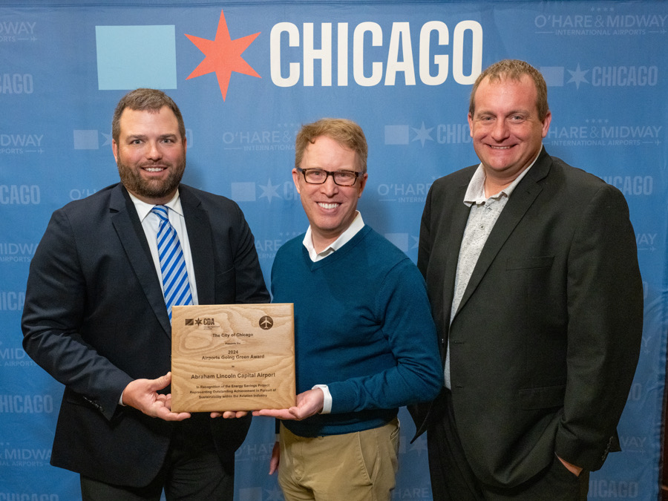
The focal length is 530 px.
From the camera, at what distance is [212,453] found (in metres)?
1.82

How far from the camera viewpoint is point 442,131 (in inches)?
102

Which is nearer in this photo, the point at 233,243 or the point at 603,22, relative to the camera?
the point at 233,243

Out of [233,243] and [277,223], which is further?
[277,223]

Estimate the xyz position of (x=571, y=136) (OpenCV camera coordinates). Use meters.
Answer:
(1.16, -0.55, 2.58)

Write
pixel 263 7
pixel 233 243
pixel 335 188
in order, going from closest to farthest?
pixel 335 188, pixel 233 243, pixel 263 7

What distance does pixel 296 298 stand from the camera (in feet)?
5.32

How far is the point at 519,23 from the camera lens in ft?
8.21

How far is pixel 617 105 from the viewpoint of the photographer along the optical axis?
256cm

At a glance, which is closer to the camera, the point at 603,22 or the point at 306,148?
the point at 306,148

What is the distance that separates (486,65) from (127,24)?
170 cm

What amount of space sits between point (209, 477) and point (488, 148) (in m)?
1.42

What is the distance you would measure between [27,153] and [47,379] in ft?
3.72

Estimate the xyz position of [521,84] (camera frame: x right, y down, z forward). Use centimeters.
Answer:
(55, -49, 156)

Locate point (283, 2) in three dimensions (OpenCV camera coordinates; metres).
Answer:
(-0.23, -1.15, 2.46)

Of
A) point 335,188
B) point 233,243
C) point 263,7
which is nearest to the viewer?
point 335,188

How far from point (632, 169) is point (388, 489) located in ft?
6.45

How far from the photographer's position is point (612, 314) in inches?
58.5

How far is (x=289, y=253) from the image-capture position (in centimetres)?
171

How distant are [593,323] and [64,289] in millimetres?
1556

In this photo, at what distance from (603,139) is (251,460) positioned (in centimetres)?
242

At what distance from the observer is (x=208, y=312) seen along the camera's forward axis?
1479 mm

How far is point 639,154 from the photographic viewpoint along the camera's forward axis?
2.59 meters
